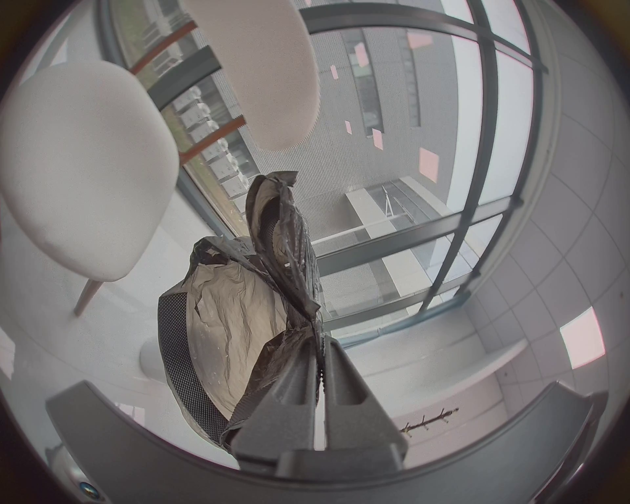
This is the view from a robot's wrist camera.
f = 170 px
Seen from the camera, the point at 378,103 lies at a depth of 0.7 m.
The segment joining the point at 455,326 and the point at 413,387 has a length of 1.4 m.
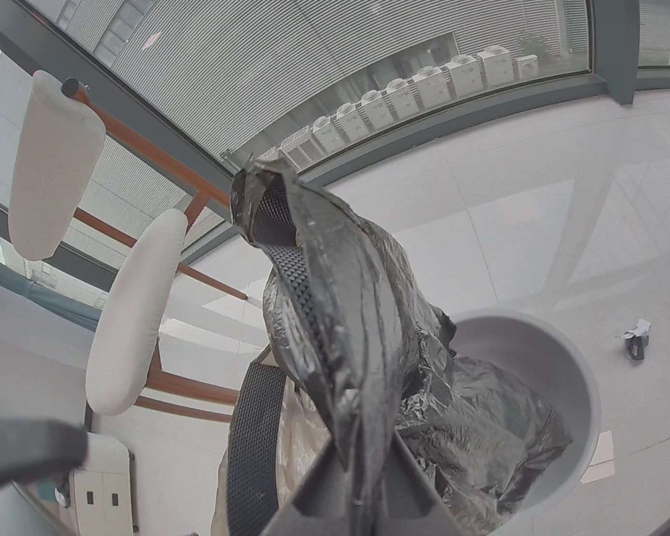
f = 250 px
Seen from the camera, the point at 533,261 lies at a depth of 0.4 m.
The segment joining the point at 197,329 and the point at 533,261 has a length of 1.2 m.
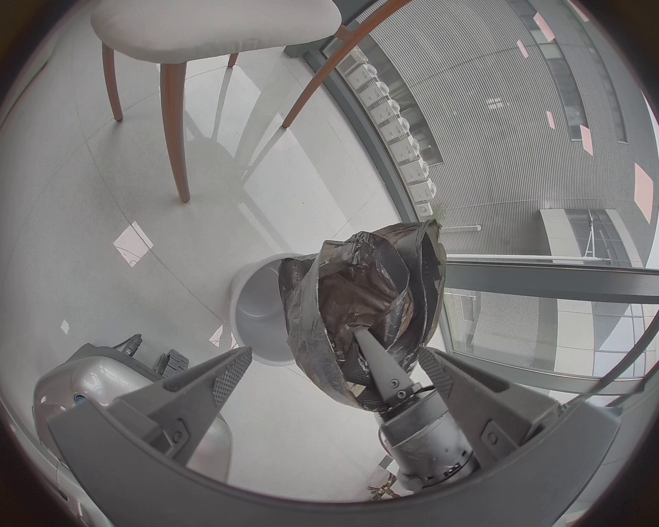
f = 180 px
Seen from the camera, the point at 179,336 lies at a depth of 0.4 m.
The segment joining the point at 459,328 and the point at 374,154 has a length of 1.6 m.
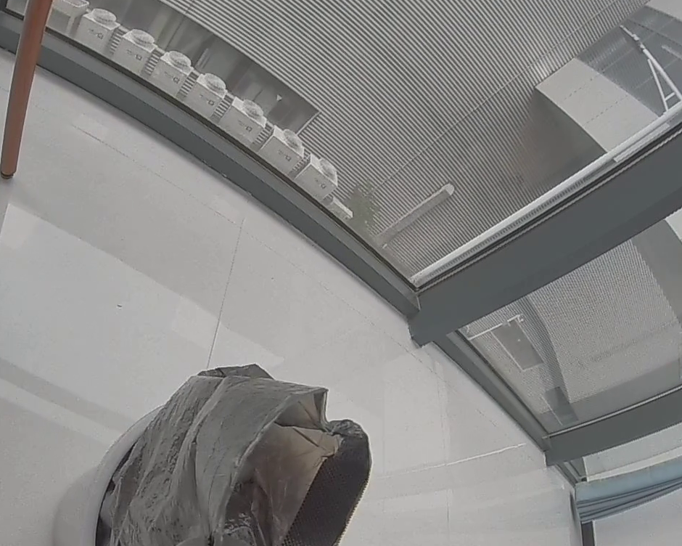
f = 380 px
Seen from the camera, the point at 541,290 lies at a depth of 1.2 m.
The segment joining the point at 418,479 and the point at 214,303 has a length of 0.6 m.
